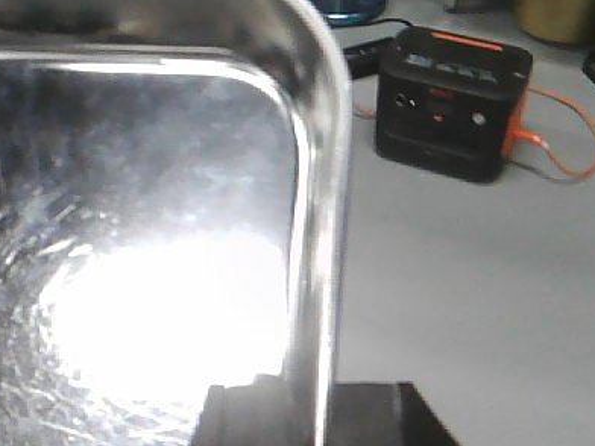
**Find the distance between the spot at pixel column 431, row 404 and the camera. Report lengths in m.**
Looks like 1.435m.

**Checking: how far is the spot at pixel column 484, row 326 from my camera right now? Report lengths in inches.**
It's 55.3in away.

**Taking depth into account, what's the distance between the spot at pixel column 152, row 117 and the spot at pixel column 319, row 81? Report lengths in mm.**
Roughly 40mm in a straight line.

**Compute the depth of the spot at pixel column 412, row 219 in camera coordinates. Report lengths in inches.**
That's 72.7in.

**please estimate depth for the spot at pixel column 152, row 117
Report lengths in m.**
0.161m or so.

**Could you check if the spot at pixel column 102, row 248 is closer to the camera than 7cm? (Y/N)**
N

